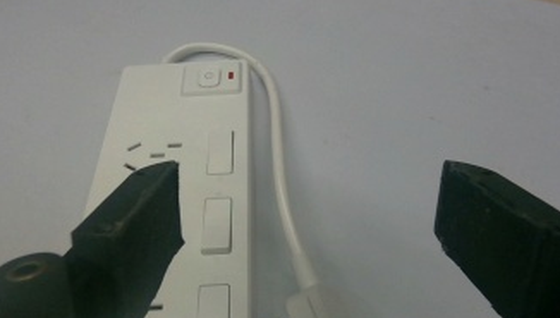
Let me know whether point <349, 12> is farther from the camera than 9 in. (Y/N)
Y
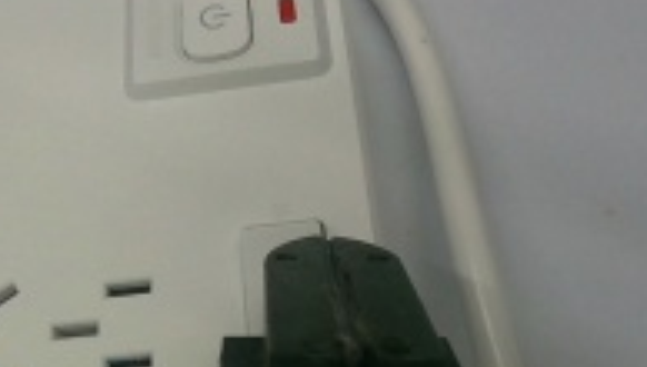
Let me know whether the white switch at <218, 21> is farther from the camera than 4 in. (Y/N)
Y
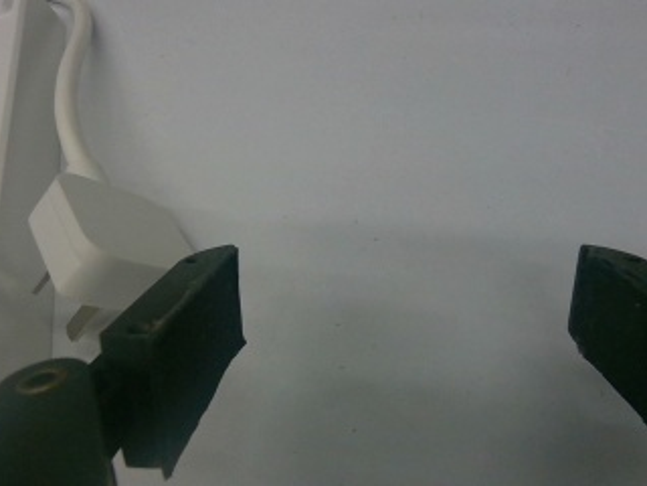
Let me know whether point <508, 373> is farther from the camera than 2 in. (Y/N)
Y
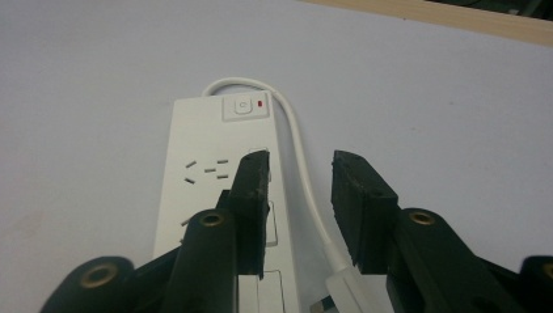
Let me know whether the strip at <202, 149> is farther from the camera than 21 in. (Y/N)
N
